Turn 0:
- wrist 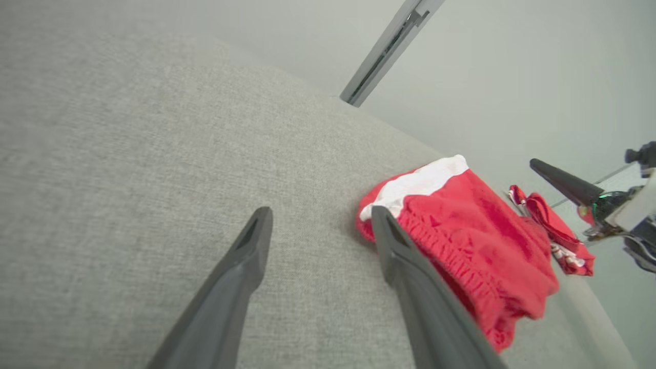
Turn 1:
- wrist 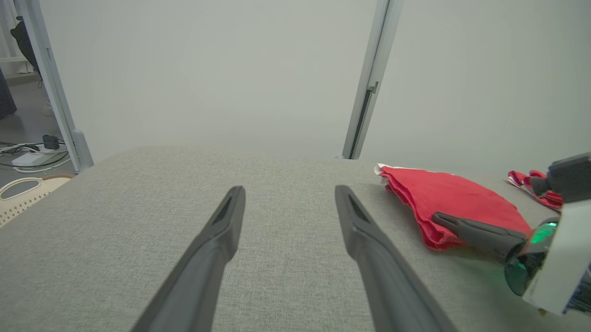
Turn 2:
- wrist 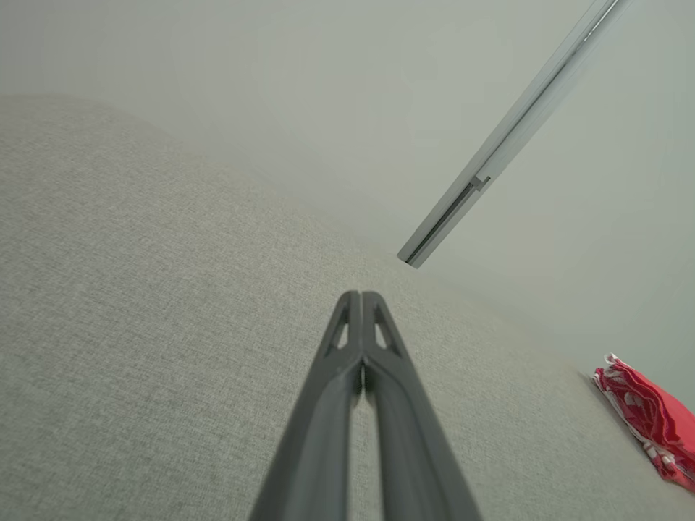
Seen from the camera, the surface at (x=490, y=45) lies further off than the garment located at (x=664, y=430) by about 0.227 m.
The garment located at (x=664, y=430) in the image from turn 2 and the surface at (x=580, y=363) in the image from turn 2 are 0.592 m apart.
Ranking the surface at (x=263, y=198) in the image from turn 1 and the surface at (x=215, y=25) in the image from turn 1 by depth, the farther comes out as the surface at (x=215, y=25) in the image from turn 1.
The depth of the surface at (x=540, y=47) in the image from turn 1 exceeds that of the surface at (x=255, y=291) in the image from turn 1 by 0.423 m.
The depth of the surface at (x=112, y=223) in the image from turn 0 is 0.106 m.
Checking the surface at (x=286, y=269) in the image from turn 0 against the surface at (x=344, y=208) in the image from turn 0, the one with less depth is the surface at (x=286, y=269) in the image from turn 0.
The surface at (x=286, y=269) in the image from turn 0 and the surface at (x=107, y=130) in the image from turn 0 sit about 0.122 m from each other.
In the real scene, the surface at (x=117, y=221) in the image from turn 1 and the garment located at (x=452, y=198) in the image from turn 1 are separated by 0.410 m, point to point.
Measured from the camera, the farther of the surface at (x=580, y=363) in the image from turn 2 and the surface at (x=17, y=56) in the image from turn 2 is the surface at (x=580, y=363) in the image from turn 2.
